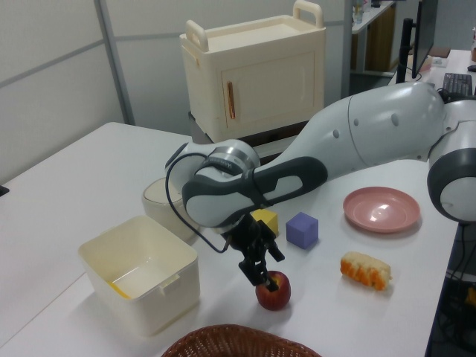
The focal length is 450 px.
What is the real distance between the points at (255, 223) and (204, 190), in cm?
22.0
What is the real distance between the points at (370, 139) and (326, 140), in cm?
6.1
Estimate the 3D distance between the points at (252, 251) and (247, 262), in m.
0.03
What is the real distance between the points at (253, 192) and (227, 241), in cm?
24.5
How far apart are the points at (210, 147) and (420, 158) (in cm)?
35.6
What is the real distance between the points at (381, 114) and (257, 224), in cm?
39.3
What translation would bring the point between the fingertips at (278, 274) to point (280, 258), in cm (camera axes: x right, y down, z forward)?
0.8, -2.8, 3.3
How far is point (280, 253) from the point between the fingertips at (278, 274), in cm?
4.7
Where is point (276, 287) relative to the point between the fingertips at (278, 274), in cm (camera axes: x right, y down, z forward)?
-0.9, 1.8, -4.7
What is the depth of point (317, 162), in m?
0.65
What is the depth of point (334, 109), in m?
0.66
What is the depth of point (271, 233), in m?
1.00
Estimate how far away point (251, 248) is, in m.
0.91
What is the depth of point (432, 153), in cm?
61.6
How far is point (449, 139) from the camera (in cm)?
59.5
